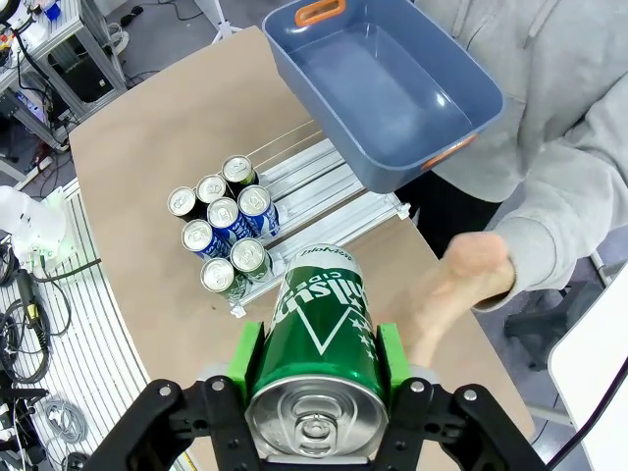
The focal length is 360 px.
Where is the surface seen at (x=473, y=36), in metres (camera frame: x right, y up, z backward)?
(0.219, 0.279, -0.388)

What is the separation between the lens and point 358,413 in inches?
3.88

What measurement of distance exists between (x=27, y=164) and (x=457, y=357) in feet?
8.02

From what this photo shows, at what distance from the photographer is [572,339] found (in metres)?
0.59

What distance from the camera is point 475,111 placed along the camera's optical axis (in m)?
0.40

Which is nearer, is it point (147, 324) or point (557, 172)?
point (557, 172)

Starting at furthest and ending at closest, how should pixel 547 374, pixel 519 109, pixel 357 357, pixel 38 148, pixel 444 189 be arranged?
pixel 38 148, pixel 547 374, pixel 444 189, pixel 519 109, pixel 357 357

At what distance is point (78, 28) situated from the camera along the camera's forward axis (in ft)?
3.74

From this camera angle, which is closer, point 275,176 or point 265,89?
point 275,176

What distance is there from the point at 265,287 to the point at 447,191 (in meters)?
0.42

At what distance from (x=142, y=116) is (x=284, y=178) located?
412 mm

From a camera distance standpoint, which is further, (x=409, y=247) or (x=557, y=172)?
(x=409, y=247)

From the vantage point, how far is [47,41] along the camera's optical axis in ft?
3.56

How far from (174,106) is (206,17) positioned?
1.78 meters

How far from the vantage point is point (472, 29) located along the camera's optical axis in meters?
0.38

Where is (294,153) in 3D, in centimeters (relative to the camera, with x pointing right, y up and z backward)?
(-3.5, 18.3, -71.5)

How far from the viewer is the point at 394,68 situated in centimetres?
44.8

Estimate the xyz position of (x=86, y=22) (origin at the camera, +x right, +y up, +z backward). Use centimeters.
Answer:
(-116.7, 114.2, -130.2)

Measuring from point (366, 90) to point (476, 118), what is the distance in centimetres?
15.1

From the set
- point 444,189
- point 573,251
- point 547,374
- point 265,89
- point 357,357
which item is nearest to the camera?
point 357,357

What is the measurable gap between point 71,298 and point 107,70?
131.7 centimetres

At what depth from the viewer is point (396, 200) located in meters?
0.67

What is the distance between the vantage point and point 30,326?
0.74 metres
